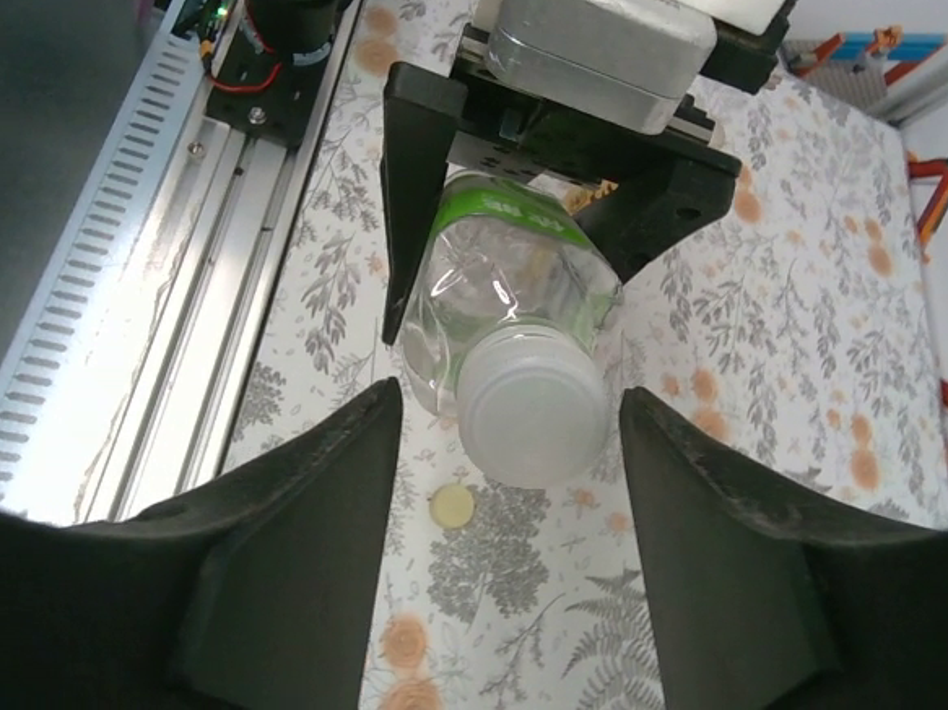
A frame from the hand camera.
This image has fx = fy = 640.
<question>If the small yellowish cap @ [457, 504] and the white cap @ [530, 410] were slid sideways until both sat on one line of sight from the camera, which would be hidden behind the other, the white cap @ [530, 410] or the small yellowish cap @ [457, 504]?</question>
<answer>the small yellowish cap</answer>
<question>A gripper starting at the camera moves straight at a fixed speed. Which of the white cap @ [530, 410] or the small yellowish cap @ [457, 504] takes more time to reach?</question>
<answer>the small yellowish cap</answer>
